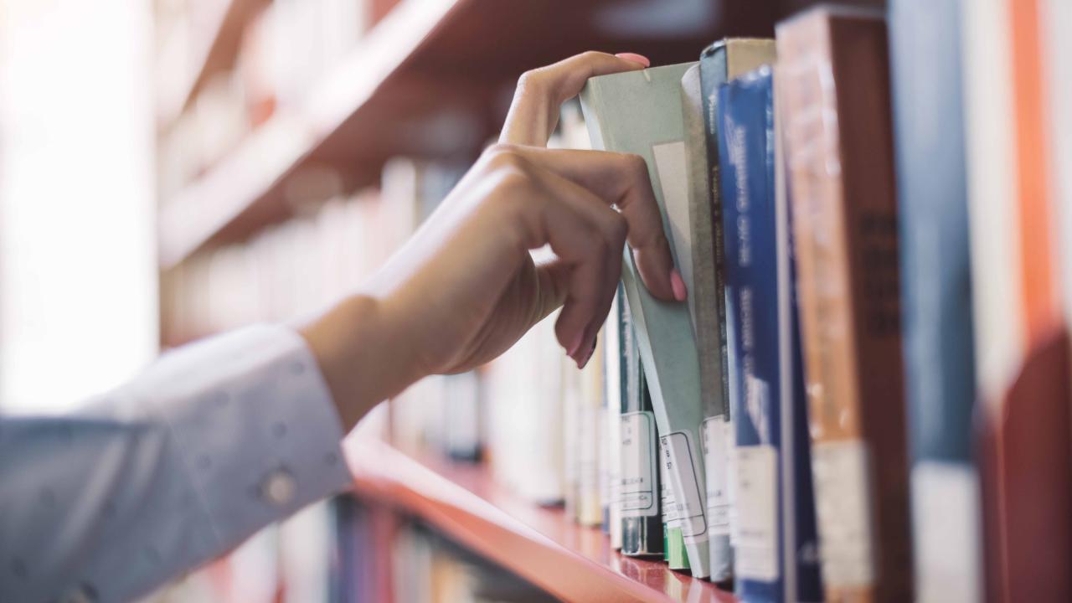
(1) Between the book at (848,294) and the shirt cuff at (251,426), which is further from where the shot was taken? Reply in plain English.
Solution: It's the shirt cuff.
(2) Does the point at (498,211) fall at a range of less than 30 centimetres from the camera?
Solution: No
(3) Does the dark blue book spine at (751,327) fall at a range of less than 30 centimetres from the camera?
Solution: No
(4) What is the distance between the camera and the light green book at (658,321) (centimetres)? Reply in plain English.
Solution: About 64.3 centimetres from the camera.
